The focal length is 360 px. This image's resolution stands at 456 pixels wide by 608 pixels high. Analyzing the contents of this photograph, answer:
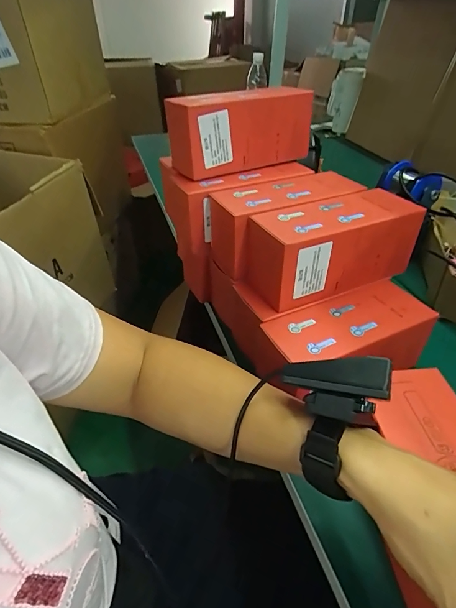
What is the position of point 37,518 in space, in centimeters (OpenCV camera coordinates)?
(-9.7, 10.9, 18.3)

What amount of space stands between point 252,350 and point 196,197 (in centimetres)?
20.1

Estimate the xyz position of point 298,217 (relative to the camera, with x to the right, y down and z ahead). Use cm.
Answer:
(7.8, -9.5, 39.5)

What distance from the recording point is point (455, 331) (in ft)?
1.635

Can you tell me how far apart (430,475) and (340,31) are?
107.26 inches

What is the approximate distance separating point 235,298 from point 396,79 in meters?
1.093

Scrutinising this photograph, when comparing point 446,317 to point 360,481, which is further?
point 446,317

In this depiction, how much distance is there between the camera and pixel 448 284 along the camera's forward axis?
0.468 metres

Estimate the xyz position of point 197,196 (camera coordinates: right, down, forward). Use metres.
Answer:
(-0.038, -0.134, 0.445)

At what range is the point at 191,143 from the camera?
1.448ft

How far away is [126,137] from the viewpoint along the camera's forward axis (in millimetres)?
1590

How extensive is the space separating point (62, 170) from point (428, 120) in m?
1.119

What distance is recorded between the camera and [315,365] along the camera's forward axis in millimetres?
250

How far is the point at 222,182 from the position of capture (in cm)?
45.8

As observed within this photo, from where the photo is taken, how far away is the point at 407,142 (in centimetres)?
130.1

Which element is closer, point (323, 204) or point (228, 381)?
point (228, 381)

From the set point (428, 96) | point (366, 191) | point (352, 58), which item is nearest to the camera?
point (366, 191)

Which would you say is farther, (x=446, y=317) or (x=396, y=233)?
(x=446, y=317)

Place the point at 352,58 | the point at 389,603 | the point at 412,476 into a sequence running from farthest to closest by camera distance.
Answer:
1. the point at 352,58
2. the point at 389,603
3. the point at 412,476

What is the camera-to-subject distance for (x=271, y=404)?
0.883 feet

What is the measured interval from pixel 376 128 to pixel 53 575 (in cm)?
155.9

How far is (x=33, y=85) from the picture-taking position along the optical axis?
93.4cm

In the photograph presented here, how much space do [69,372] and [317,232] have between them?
10.19 inches
